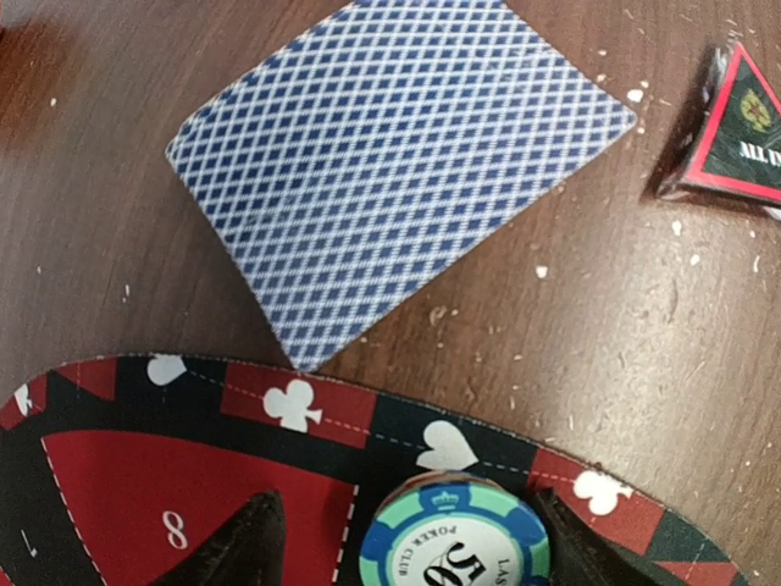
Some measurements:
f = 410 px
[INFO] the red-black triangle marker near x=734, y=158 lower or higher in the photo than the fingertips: Higher.
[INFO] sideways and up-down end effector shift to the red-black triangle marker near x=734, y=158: Right by 8.8 cm; up by 8.9 cm.
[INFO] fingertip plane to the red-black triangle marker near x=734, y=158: 2.9 cm.
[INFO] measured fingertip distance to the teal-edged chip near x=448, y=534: 2.4 cm.
